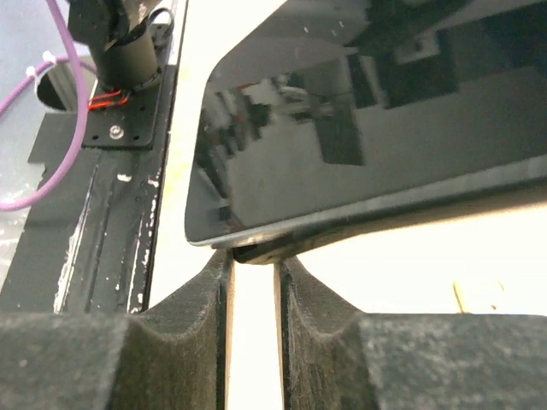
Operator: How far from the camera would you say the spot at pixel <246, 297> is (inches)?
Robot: 11.6 inches
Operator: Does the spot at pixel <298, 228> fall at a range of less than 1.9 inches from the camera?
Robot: no
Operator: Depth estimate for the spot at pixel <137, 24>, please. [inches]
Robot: 12.3 inches
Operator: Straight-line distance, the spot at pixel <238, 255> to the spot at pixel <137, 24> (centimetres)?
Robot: 27.6 centimetres
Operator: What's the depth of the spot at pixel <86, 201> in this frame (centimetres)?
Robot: 32.5 centimetres
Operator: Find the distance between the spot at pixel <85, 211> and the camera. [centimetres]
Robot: 31.9 centimetres
